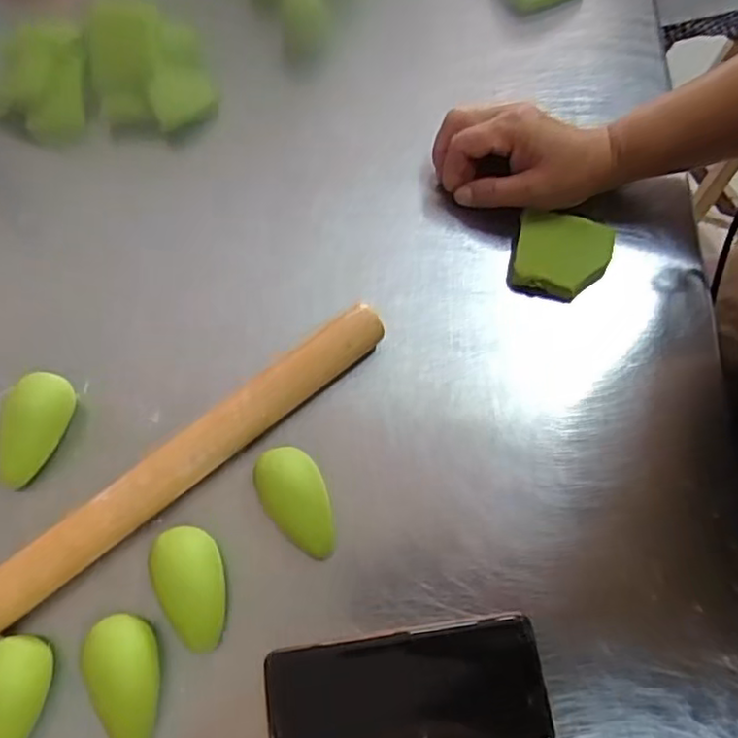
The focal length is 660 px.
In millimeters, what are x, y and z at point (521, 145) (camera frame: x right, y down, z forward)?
(108, -158, 464)

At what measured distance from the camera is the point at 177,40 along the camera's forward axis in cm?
51.3

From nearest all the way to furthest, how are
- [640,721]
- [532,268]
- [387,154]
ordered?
[640,721] → [532,268] → [387,154]

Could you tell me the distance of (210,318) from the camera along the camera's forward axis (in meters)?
0.464

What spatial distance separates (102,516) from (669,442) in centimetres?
36.8

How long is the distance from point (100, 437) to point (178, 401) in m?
0.056

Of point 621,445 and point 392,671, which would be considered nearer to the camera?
point 392,671

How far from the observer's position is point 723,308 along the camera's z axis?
0.517 meters

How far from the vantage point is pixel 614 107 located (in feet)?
1.789

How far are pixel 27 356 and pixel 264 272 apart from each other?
0.173m

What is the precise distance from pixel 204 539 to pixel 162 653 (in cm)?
7.1

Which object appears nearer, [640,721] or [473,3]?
[640,721]

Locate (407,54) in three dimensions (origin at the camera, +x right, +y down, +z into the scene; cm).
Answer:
(3.3, -27.2, 57.1)

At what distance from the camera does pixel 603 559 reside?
1.375ft

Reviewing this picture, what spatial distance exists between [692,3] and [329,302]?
20.54 inches

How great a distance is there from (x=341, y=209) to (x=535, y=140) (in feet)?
0.502

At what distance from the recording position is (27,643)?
375mm

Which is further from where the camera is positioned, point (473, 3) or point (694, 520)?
point (473, 3)

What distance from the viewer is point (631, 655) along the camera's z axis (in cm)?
39.9

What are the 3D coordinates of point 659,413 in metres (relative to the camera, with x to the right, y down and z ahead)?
(0.199, 0.030, 0.452)

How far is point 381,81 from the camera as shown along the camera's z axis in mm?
565

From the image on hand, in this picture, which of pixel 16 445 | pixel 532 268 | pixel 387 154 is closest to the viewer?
pixel 16 445

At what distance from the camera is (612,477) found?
1.435 ft
